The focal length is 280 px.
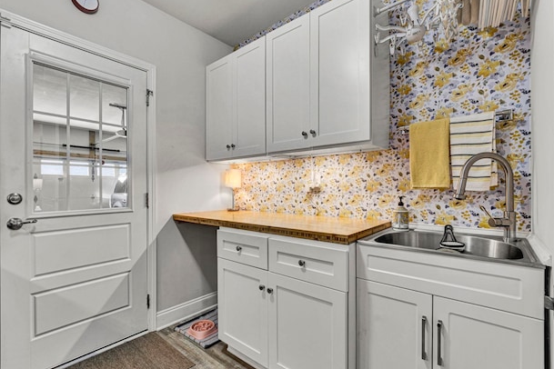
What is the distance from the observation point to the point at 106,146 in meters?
2.01

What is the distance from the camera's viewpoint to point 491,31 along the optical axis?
1562 mm

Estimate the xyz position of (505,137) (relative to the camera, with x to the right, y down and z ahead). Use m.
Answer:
(1.25, -0.26, 1.53)

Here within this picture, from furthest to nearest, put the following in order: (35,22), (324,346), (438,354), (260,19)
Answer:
(260,19), (35,22), (324,346), (438,354)

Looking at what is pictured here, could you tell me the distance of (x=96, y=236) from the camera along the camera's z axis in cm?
197

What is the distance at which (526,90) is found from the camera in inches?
57.7

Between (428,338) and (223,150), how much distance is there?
1964 millimetres

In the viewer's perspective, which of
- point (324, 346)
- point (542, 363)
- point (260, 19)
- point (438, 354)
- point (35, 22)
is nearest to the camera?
point (542, 363)

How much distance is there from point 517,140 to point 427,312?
3.45ft

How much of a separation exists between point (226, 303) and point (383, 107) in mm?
1670

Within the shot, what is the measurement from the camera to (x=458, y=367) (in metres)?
1.16

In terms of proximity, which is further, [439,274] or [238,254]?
[238,254]

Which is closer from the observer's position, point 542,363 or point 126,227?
point 542,363

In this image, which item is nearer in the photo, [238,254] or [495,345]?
[495,345]

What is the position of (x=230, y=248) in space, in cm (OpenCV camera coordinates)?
(-32, 44, 189)

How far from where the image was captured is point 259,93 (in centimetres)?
218

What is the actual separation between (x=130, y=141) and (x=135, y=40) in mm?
797

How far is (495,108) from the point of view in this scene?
1551mm

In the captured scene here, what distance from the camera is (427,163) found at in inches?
66.4

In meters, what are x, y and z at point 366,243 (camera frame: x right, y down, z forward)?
(0.45, 0.30, 1.41)

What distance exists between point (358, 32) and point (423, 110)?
2.09ft

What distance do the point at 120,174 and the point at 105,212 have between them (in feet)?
0.95

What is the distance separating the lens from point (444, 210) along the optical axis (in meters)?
1.71
